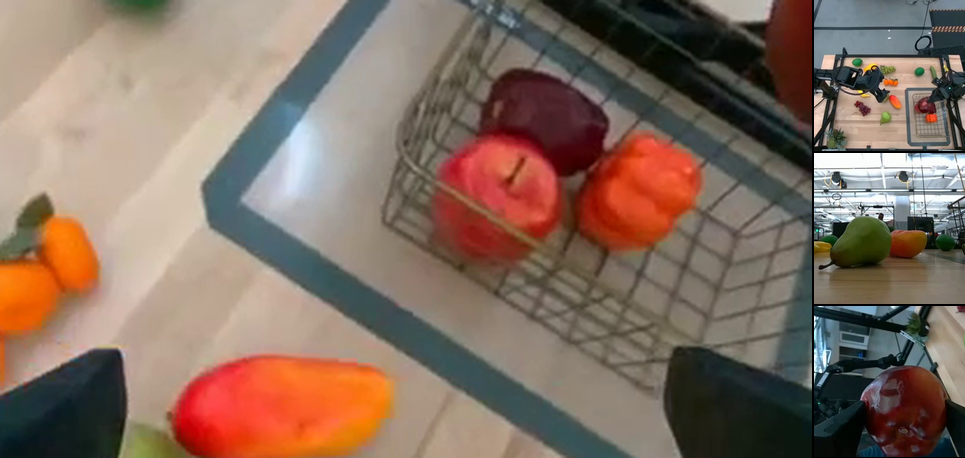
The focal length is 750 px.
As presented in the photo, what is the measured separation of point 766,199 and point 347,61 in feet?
1.128

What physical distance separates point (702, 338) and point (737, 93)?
20.8 centimetres

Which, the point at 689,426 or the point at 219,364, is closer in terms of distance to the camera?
the point at 689,426

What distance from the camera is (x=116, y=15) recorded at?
504 millimetres

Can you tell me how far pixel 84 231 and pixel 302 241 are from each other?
0.135 metres

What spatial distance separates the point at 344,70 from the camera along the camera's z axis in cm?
54.2

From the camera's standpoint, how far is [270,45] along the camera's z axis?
0.532 meters

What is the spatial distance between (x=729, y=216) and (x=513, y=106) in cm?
21.0

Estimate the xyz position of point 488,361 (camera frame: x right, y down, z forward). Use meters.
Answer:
(0.052, 0.085, 0.491)

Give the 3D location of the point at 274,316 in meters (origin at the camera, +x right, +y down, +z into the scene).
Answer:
(-0.082, 0.054, 0.458)

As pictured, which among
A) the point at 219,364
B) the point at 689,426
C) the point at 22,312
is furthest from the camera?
the point at 219,364

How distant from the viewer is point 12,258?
0.373 meters

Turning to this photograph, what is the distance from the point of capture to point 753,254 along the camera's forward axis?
23.22 inches

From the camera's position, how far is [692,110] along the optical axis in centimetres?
62.8

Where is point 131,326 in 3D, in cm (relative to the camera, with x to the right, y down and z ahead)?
(-16.3, 5.8, 42.8)

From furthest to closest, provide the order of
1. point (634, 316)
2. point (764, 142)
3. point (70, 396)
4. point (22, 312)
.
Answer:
1. point (764, 142)
2. point (634, 316)
3. point (22, 312)
4. point (70, 396)

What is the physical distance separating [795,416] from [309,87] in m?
0.473

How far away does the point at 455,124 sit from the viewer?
0.553 meters

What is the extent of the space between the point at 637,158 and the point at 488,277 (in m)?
0.121

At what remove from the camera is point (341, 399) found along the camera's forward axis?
395 millimetres

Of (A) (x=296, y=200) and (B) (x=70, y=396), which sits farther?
(A) (x=296, y=200)

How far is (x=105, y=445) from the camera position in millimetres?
94

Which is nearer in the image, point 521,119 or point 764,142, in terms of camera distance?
point 521,119
